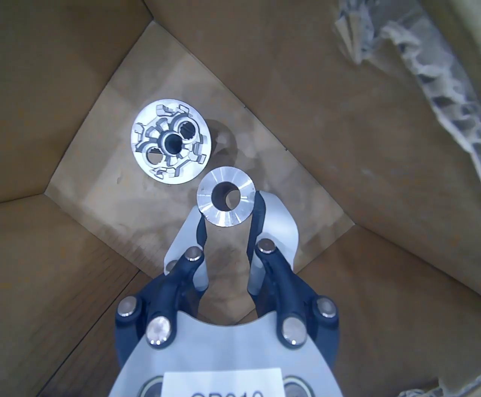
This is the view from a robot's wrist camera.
| required jaw opening for the slotted metal disc (cm) | 6 |
